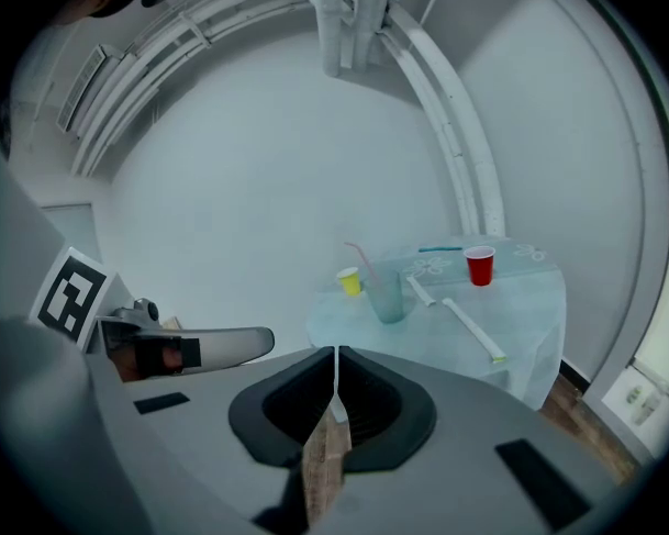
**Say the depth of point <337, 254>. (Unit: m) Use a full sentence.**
In this image, the depth of point <337, 254> is roughly 1.054 m.

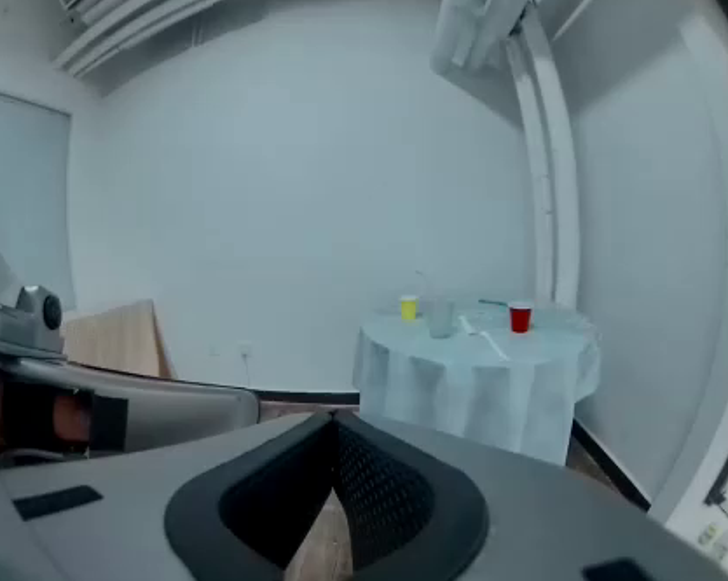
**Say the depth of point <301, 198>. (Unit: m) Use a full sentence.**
In this image, the depth of point <301, 198> is roughly 1.417 m.

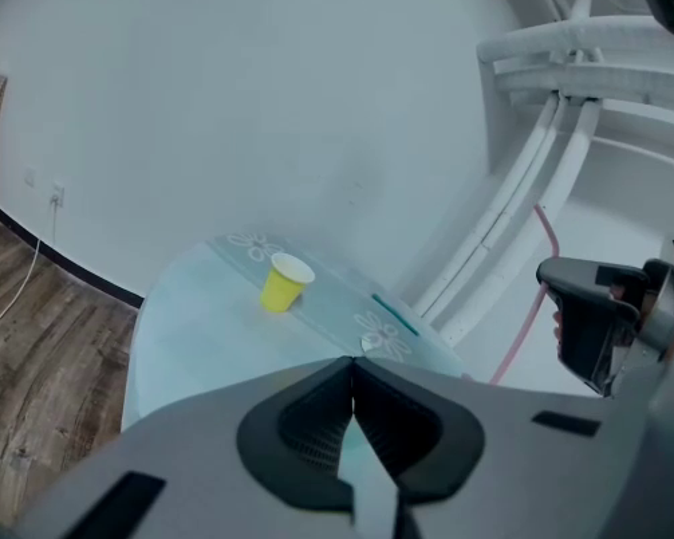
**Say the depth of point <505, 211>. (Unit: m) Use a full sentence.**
In this image, the depth of point <505, 211> is roughly 0.616 m.

